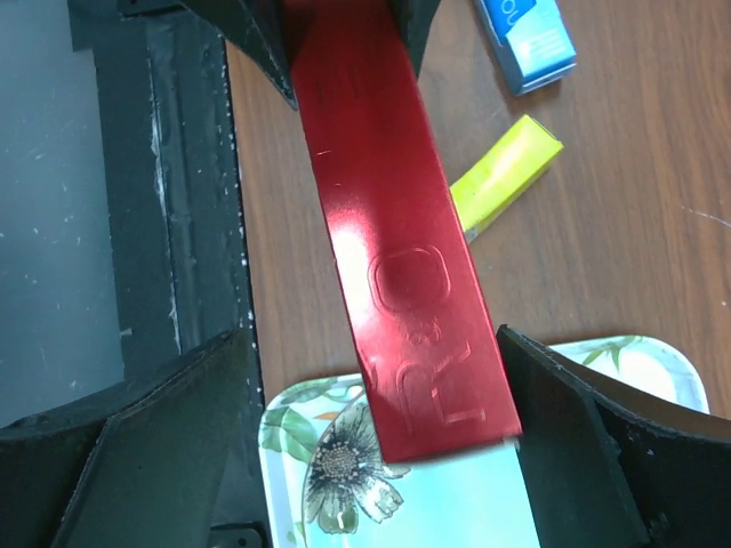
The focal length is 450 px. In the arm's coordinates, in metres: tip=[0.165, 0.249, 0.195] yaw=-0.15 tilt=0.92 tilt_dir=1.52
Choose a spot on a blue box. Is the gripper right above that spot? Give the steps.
Blue box: pixel (527, 29)
Going straight down, the gripper lands at: (370, 335)
Offset right in the picture ≈ 0.084 m
Offset up in the picture ≈ 0.190 m
Picture right, in the arm's axes = (cos(yaw), sin(yaw)) = (cos(-0.15), sin(-0.15)) = (0.989, -0.149)
Picture up, in the arm's axes = (-sin(yaw), cos(yaw)) = (0.149, 0.989)
Move = offset right × picture right + offset up × picture up = 0.084 × (0.989, -0.149) + 0.190 × (0.149, 0.989) = (0.111, 0.175) m
Goal = tip + move = (0.165, 0.249) + (0.111, 0.175) = (0.276, 0.424) m
Length of the move = √(0.111² + 0.175²) = 0.207 m
Lined up (within 0.02 m)? 0.207 ≥ 0.02, so no
